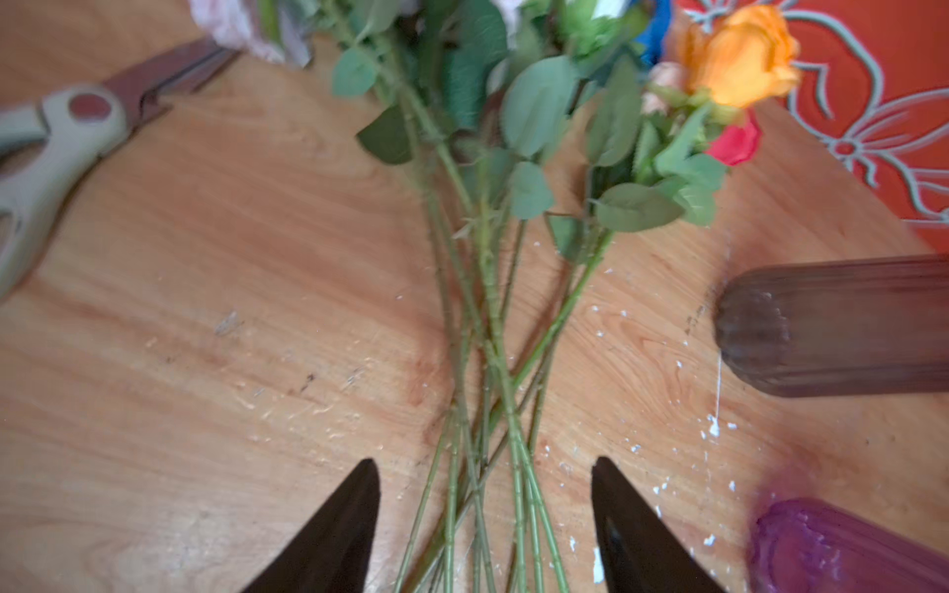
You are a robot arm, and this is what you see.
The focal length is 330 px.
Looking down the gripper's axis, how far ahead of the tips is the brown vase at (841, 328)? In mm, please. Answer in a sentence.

Counting only the direction the gripper points, the brown vase at (841, 328) is ahead of the jaw tips by 117 millimeters.

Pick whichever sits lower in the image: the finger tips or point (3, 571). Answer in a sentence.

Point (3, 571) is lower in the image.

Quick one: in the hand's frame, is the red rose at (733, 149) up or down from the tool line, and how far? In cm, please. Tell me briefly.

You'd move 6.0 centimeters up.

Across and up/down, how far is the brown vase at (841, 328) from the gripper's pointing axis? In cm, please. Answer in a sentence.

Move the gripper 23.6 centimeters to the right and 3.3 centimeters down.

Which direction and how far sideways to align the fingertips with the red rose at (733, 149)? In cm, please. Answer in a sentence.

For the fingers to line up with the red rose at (733, 149), the hand should shift 19.9 centimeters to the right.

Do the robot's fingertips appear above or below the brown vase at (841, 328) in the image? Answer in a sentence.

The robot's fingertips appear below the brown vase at (841, 328) in the image.

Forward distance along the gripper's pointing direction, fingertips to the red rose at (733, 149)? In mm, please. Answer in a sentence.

The axial distance from the jaws to the red rose at (733, 149) is 213 millimeters.

